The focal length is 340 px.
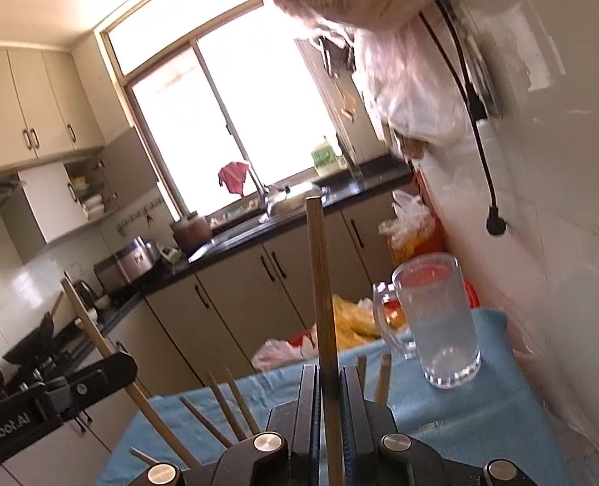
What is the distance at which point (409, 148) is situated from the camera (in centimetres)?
91.2

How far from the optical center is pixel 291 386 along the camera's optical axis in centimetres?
50.2

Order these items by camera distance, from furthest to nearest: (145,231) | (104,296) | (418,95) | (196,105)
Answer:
1. (145,231)
2. (196,105)
3. (104,296)
4. (418,95)

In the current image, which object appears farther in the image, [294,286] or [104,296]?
[104,296]

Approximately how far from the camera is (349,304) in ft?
2.83

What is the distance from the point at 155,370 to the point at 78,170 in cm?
141.8

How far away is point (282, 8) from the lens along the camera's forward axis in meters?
0.42

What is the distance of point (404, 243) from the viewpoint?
115.1 cm

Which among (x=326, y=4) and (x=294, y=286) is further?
(x=294, y=286)

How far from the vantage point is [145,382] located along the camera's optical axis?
4.527ft

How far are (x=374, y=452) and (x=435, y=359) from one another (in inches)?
13.59

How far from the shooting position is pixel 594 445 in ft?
0.92

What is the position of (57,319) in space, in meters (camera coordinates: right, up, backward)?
(-1.343, -0.365, -1.502)

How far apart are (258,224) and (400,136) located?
0.90 m

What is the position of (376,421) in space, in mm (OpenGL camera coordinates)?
(21, -49, -83)

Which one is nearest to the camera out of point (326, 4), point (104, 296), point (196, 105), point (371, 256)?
point (326, 4)

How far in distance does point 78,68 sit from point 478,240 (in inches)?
101.63

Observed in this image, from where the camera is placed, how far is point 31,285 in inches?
57.39

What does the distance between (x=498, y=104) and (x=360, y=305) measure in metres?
0.67

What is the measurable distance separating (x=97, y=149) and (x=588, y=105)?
2386 mm

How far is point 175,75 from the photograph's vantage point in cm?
189.6

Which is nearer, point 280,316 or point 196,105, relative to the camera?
point 280,316

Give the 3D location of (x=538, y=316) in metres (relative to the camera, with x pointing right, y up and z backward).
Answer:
(0.411, -0.115, -0.475)
